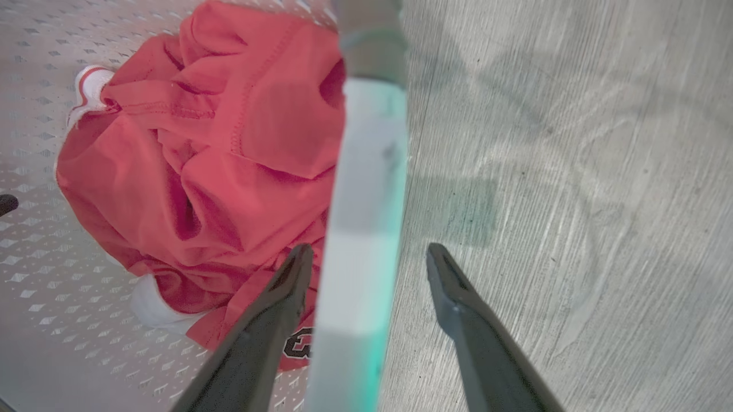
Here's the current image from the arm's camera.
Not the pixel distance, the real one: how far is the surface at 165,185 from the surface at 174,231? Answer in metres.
About 0.030m.
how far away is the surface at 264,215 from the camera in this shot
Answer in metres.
About 0.166m.
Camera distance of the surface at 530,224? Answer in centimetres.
About 18.4cm.
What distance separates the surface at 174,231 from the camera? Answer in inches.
About 6.9in.
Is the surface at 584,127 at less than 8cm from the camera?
No.
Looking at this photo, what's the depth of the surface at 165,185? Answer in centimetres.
About 17.7cm.
